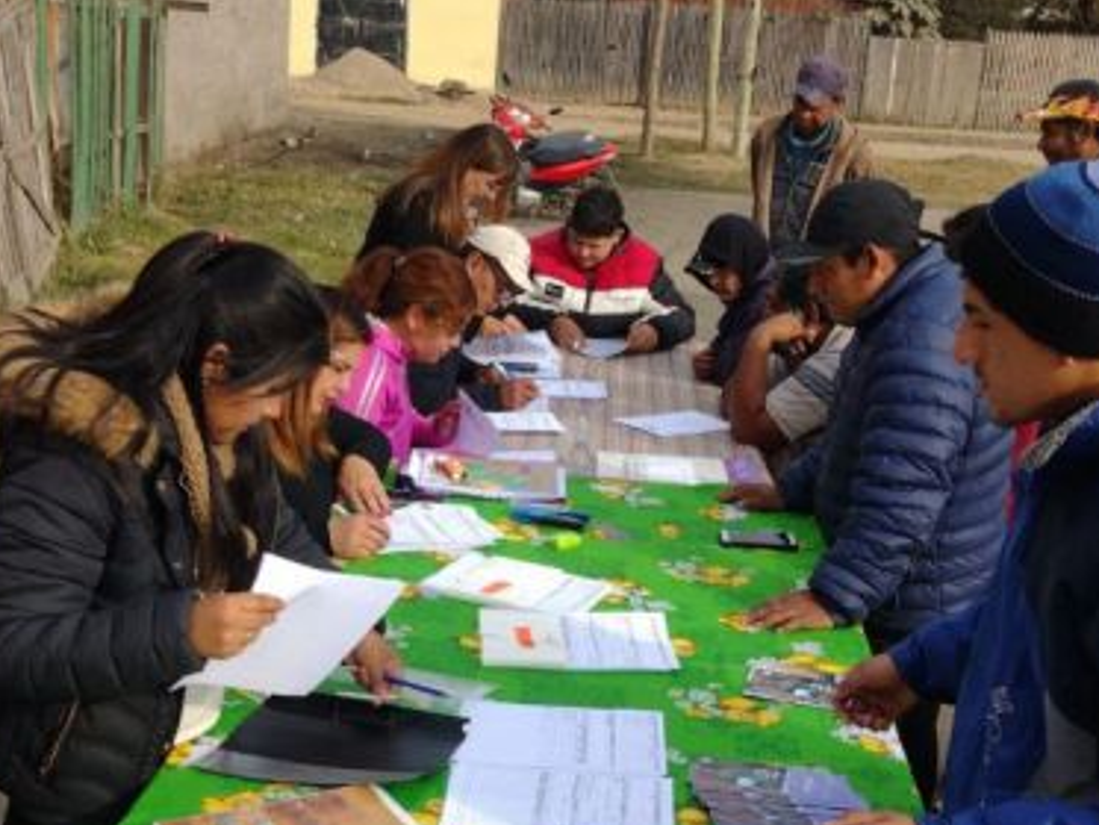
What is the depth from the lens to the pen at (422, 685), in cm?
245.7
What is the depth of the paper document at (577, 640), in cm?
273.6
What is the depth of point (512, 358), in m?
5.191
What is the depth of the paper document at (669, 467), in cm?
402.7
